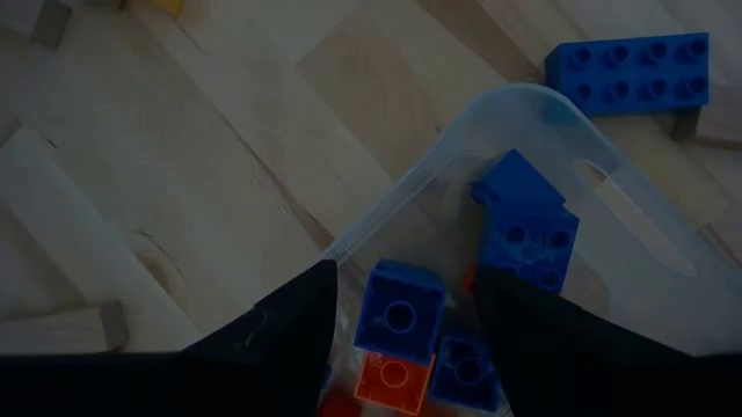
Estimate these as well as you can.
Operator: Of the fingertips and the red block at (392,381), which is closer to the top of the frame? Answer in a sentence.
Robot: The fingertips are closer to the top edge than the red block at (392,381).
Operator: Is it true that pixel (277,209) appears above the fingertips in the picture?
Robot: Yes.
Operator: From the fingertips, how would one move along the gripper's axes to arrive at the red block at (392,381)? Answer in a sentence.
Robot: Your fingertips get to the red block at (392,381) if you move the hand 0.2cm to the left, 8.1cm down and 4.2cm forward.
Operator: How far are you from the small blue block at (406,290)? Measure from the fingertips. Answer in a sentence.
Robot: The small blue block at (406,290) sits 4.8cm from the gripper's fingertips.
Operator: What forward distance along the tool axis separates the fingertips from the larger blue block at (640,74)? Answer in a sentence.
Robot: Measured along the approach axis, the fingertips are short of the larger blue block at (640,74) by 8.5cm.
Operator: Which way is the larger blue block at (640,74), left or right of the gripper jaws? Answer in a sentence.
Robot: Relative to the gripper, the larger blue block at (640,74) is on the right.
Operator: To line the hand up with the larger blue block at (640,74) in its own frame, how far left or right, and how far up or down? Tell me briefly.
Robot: Move 11.0cm to the right and 5.4cm up.
